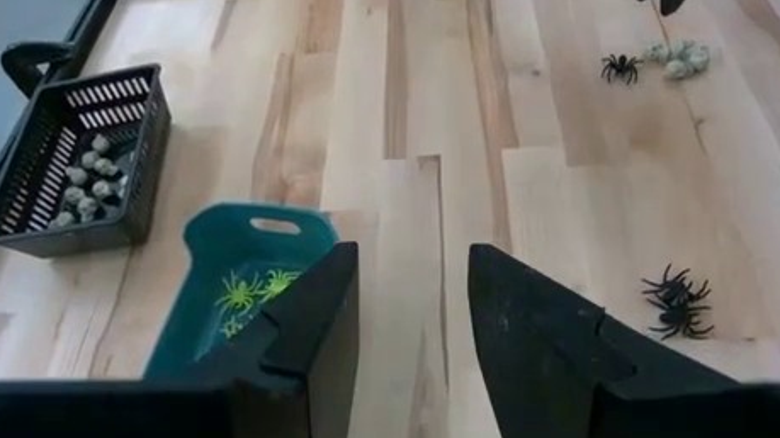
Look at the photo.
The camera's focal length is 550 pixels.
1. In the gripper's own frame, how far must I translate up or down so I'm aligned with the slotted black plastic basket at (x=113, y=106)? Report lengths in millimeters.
53 mm down
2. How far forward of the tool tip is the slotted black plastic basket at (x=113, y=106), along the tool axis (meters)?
0.366 m
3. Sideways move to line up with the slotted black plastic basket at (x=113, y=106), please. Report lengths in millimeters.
229 mm left
